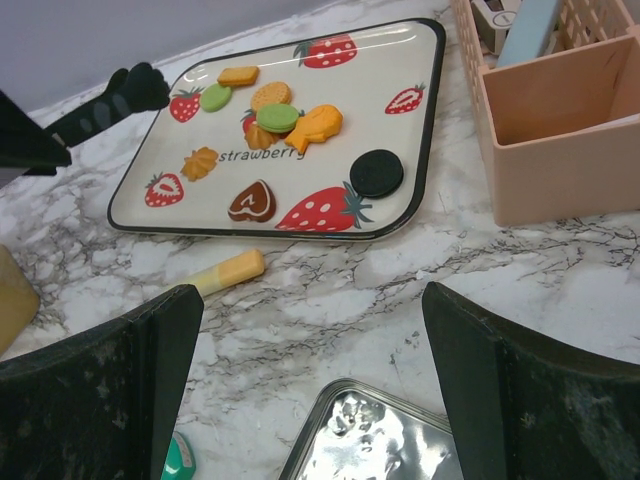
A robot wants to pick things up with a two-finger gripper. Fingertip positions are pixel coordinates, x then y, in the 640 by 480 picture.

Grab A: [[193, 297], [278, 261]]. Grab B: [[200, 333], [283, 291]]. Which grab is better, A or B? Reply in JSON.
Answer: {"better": "A", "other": "misses"}

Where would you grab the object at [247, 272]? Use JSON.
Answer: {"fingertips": [[195, 295], [273, 256]]}

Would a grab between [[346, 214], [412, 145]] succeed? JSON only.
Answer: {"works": true}

